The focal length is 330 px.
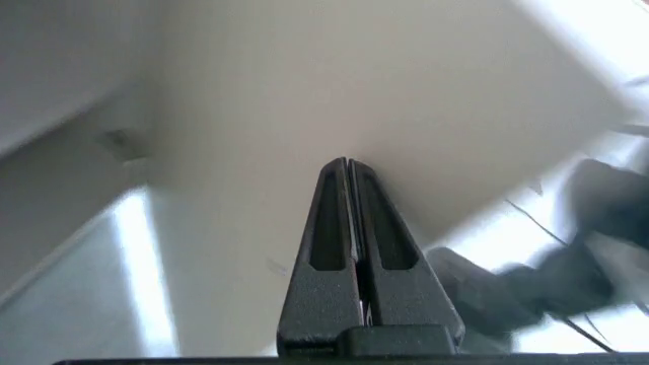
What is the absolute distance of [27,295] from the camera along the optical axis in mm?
566

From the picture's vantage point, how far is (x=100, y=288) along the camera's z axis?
0.63 m

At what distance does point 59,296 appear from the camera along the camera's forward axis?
585 mm

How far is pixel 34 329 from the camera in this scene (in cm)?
54.9

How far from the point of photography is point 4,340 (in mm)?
525

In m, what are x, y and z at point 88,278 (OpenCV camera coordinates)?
(-0.450, 0.178, 0.624)

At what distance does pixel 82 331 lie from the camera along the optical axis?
585mm

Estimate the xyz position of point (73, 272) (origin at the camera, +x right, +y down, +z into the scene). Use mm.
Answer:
(-470, 163, 612)

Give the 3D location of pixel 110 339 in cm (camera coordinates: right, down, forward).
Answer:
(-39.6, 28.4, 60.3)

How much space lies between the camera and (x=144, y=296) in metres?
0.67

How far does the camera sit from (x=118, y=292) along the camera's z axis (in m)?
0.64

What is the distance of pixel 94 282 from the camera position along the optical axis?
62.7 centimetres
